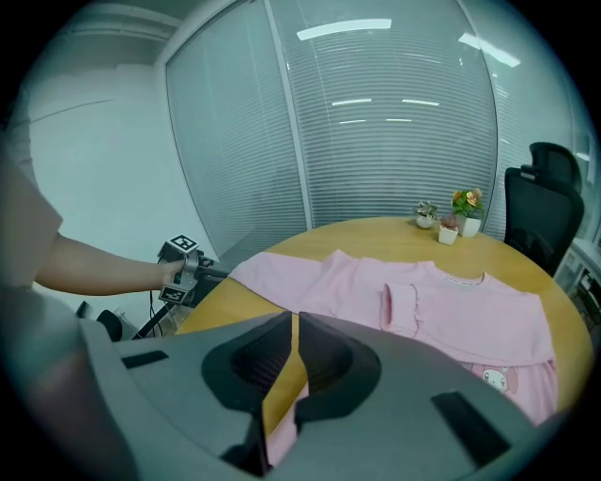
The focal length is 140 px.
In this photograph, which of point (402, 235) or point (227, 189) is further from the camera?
point (227, 189)

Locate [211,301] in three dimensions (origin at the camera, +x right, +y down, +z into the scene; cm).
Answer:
(-17.8, 12.2, 25.6)

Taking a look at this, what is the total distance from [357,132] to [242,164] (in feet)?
2.237

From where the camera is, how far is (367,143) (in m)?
0.547

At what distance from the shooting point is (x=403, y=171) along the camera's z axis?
54.8cm

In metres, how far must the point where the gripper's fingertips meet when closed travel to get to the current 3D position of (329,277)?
0.168

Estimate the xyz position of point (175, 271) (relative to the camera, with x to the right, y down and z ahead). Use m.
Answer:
(-0.266, 0.062, 0.248)

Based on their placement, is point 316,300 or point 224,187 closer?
point 316,300

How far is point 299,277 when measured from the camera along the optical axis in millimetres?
282

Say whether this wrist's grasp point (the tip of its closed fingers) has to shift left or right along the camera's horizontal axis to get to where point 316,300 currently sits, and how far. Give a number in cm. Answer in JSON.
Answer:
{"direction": "right", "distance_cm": 3.9}

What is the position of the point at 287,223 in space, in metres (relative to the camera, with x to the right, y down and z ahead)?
(-0.066, -0.127, 0.920)

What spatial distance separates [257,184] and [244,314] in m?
0.807

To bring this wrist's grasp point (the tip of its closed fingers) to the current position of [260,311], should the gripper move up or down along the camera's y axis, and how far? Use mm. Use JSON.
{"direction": "down", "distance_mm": 66}

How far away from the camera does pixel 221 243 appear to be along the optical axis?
1.302 meters

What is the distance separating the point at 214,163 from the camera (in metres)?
0.862

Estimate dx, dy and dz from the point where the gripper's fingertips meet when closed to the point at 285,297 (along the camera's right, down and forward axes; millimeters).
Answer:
(-16, 46, 138)

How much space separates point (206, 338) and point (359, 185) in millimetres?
784

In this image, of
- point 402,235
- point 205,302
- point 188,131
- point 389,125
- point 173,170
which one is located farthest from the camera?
point 173,170

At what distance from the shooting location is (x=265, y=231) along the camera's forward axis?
1023 mm

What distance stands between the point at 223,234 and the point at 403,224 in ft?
4.328

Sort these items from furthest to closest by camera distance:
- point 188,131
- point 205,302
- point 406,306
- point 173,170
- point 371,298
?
point 173,170
point 188,131
point 205,302
point 371,298
point 406,306

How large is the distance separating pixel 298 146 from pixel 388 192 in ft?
1.683

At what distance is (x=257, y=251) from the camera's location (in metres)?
1.166

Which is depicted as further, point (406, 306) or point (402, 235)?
point (402, 235)

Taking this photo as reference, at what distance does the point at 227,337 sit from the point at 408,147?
848mm

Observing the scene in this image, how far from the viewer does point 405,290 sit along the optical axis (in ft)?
0.565

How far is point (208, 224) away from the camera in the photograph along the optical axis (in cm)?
122.4
